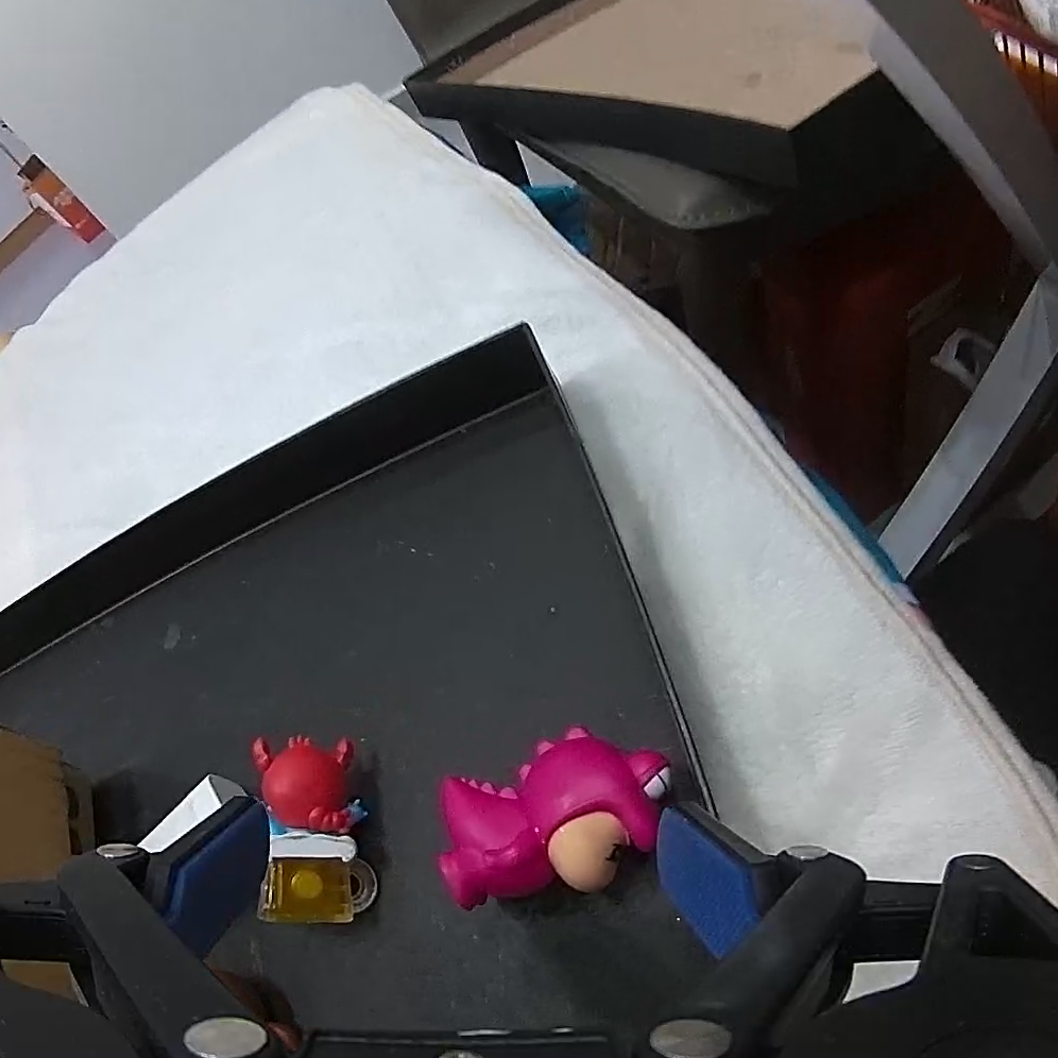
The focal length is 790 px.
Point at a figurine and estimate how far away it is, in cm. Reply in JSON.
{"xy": [587, 800], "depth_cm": 18.7}
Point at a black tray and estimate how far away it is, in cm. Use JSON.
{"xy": [411, 579], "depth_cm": 27.3}
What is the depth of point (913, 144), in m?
0.27
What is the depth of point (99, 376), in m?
0.47
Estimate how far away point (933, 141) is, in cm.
27.4
